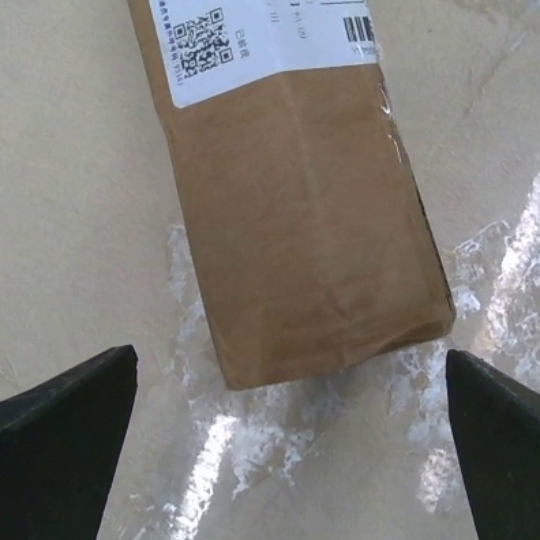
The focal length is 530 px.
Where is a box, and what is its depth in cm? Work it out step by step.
Position in the image: (319, 270)
Endpoints: (174, 170), (390, 114)
Apparent size = sqrt((390 - 174)**2 + (170 - 114)**2) = 223 px
Physical size ~ 6.4 cm
Distance = focal length * physical size / apparent size = 530 * 6.4 / 223 = 15.2 cm
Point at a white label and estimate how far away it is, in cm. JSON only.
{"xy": [244, 11], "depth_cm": 14.9}
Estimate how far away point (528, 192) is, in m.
0.225
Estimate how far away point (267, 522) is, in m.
0.224
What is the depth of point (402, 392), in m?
0.224
